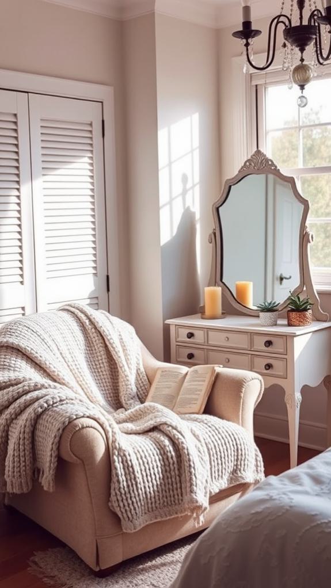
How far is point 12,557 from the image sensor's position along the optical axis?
9.12 ft

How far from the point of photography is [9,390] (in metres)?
2.79

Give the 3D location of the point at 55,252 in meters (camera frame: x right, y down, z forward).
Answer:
(-0.59, -0.23, 3.79)

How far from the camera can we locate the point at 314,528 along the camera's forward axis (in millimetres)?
1570

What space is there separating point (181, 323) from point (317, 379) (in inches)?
31.1

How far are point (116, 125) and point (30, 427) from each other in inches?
80.9

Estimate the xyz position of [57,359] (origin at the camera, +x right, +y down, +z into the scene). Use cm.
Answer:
(-48, 29, 314)

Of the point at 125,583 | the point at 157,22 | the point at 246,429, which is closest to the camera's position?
the point at 125,583

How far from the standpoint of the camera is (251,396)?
309 cm

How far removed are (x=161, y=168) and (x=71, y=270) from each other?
760 mm

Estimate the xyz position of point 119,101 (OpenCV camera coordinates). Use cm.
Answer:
(-27, -111, 405)

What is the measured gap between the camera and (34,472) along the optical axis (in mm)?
2723

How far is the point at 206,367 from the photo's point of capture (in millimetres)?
3182

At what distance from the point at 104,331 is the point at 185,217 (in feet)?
3.49

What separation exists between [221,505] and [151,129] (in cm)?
209

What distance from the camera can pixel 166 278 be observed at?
4.01 meters

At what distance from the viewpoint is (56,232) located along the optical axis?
3.79 metres

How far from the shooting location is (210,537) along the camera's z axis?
68.1 inches

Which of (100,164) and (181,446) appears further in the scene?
(100,164)

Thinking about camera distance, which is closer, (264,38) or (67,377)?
(67,377)

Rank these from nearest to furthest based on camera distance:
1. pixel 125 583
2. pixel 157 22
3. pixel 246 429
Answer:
pixel 125 583, pixel 246 429, pixel 157 22

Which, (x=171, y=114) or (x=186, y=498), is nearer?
(x=186, y=498)

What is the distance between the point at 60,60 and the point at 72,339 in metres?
1.54
